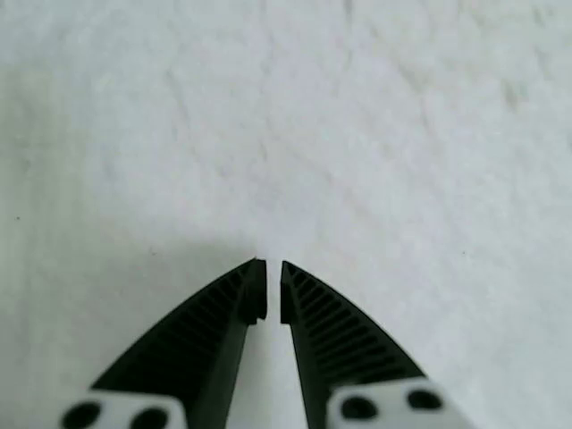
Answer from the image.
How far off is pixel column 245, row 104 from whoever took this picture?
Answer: Approximately 15.0 centimeters.
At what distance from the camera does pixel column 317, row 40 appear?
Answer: 15.2 centimeters, roughly.
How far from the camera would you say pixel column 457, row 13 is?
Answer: Roughly 15.1 centimeters from the viewpoint.
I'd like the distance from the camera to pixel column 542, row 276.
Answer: The depth is 13.7 centimeters.
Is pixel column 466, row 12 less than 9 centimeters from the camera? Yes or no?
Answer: no
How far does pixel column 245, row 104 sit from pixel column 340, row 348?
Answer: It's about 9.6 centimeters.
